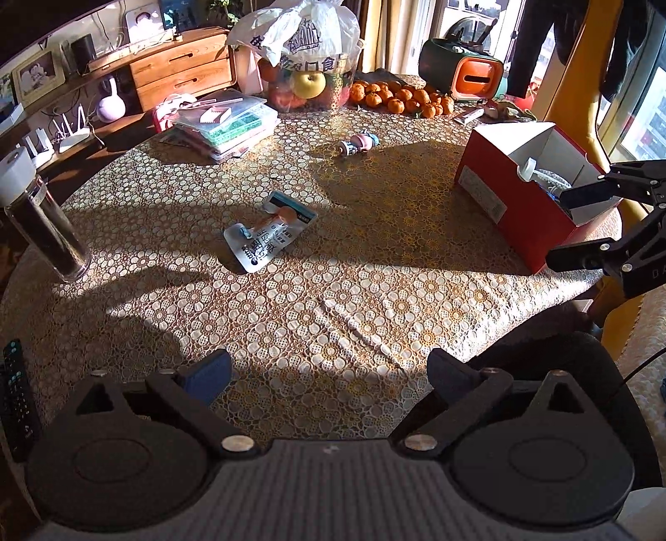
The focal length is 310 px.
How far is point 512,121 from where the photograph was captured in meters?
0.601

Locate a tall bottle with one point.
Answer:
(39,220)

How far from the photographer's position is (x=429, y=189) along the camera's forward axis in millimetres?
463

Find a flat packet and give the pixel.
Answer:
(270,235)

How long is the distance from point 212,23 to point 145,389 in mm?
1873

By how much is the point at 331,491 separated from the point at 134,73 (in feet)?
5.560

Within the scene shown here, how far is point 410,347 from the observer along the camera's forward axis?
1.058ft

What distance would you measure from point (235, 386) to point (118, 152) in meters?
1.616

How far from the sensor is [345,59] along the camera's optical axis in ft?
1.582

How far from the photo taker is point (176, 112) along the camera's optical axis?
478mm

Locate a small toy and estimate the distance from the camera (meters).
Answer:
(359, 143), 0.480 meters

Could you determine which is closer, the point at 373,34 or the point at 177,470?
the point at 177,470

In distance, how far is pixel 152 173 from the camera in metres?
0.467

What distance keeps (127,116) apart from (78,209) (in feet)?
4.095

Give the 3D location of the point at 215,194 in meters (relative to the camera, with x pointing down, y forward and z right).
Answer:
(-0.125, 0.438, -0.172)

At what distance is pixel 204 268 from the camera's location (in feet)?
1.196

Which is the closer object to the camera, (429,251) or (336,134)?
(429,251)

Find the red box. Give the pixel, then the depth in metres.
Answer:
[516, 208], 0.374 metres

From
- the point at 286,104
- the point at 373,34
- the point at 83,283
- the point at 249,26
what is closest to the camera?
the point at 83,283

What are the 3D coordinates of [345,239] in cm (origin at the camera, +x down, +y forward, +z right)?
(-4.7, 39.7, 2.0)

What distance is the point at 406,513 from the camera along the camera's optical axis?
0.041m
